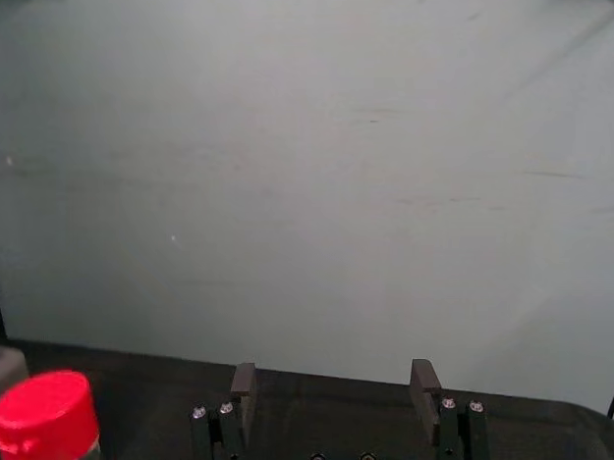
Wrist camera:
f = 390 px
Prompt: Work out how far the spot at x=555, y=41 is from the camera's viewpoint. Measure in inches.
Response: Approx. 21.8in.

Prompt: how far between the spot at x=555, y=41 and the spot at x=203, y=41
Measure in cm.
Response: Approx. 53.1cm.

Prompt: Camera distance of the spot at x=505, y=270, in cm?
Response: Approx. 66.0cm.

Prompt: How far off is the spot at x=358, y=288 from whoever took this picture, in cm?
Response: Approx. 71.1cm.

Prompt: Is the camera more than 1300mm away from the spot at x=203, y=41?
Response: No.

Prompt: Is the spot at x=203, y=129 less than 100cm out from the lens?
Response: Yes.

